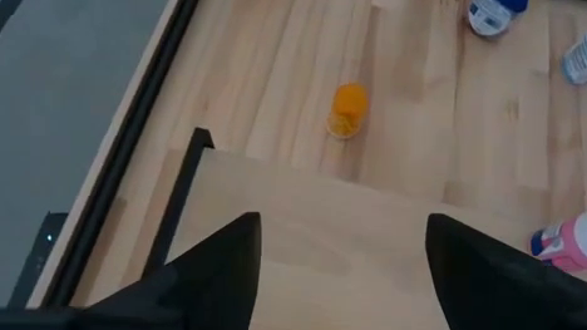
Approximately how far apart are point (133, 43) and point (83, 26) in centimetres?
20.9

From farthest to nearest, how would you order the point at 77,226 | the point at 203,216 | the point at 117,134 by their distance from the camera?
the point at 117,134
the point at 77,226
the point at 203,216

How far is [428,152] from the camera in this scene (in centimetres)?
52.4

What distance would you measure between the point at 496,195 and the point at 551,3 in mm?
366

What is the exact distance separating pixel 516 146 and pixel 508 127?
29 millimetres

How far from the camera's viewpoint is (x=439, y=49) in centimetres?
58.8

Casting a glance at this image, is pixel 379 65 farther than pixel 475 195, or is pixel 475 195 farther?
pixel 379 65

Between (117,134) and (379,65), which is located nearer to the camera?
(117,134)

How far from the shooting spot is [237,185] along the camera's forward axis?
33.9 cm

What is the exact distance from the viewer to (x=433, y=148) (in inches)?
20.73

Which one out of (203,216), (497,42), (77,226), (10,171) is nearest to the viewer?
(203,216)

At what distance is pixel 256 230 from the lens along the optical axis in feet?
0.319

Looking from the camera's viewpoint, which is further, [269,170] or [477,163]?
[477,163]

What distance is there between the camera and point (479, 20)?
57.8 cm

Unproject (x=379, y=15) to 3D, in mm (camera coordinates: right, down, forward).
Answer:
(130, -226, 607)

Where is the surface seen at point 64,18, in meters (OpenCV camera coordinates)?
(-0.878, -0.564, 1.591)

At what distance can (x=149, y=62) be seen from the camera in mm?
534

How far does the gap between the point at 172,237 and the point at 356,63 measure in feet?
1.217

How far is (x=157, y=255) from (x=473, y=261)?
272 mm

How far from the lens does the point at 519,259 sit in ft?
0.250

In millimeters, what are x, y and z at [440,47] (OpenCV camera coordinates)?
(219, -175, 590)

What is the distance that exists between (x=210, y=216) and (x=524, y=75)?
1.669ft

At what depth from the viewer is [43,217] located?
4.224ft
